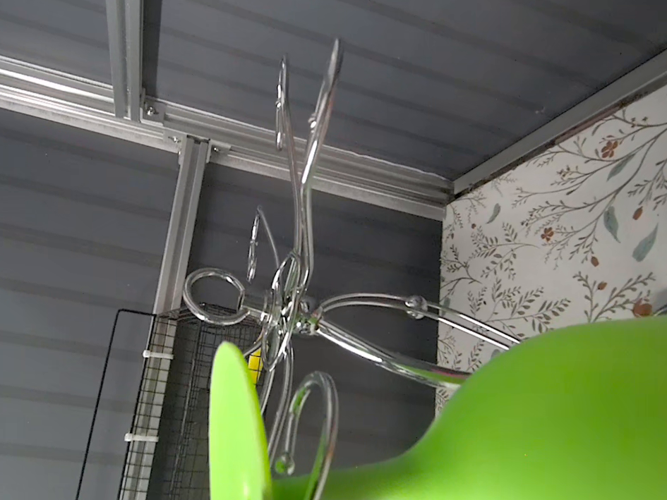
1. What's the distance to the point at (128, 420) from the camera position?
The depth is 53.7 centimeters.
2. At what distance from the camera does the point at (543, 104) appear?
Depth: 56.9 centimeters.
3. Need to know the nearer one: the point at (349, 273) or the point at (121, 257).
The point at (121, 257) is nearer the lens.
